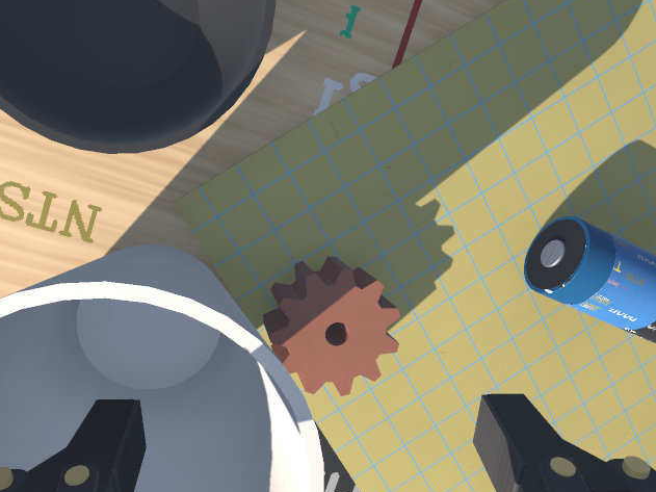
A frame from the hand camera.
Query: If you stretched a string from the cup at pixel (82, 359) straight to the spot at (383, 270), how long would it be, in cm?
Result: Approximately 12.2 centimeters.
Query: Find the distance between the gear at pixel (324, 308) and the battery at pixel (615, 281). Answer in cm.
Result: Approximately 11.0 centimeters.
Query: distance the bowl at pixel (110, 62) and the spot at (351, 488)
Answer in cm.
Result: Approximately 20.2 centimeters.
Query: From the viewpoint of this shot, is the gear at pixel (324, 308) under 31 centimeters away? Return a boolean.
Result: True
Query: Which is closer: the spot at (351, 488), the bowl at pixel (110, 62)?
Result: The bowl at pixel (110, 62).
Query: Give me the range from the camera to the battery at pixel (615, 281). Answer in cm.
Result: Approximately 20.8 centimeters.
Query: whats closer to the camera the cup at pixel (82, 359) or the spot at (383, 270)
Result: The cup at pixel (82, 359).
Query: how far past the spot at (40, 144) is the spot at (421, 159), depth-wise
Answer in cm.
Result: Approximately 3.3 centimeters.
